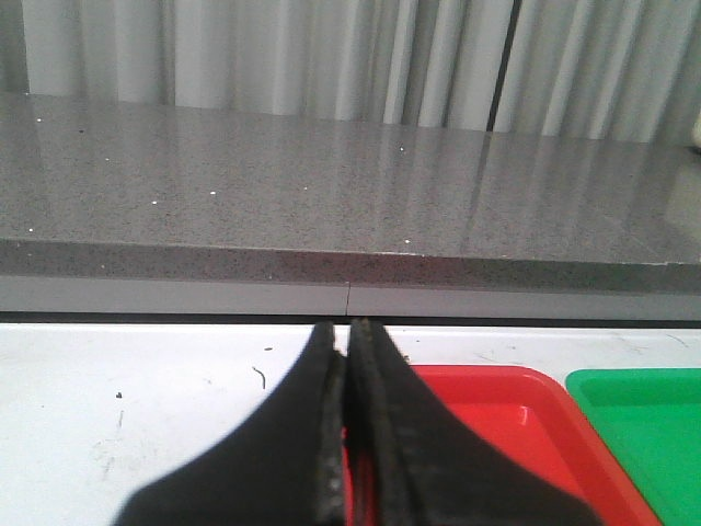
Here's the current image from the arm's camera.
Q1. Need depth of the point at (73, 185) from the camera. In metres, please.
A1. About 0.673 metres.

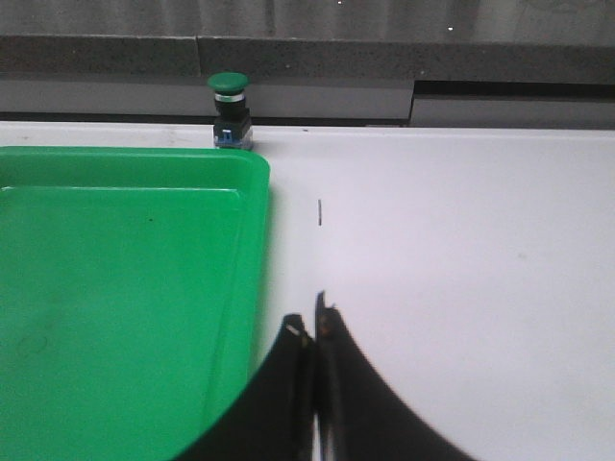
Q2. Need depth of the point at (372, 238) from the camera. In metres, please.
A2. About 0.368 metres.

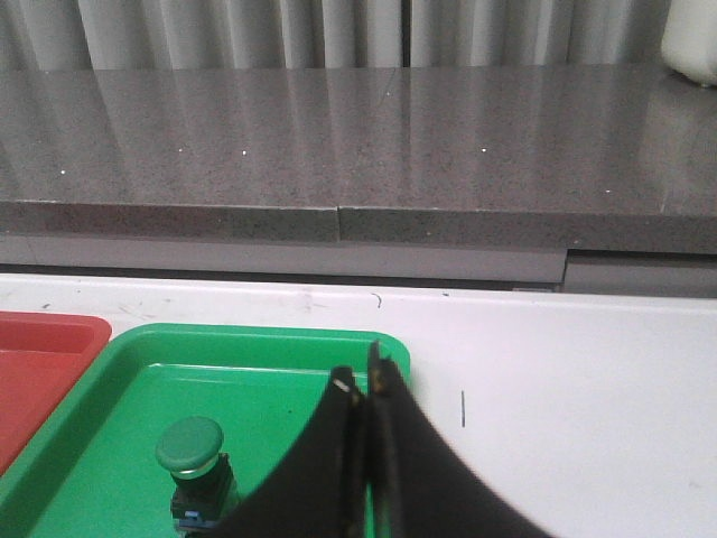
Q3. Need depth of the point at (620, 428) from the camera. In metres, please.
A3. About 0.412 metres.

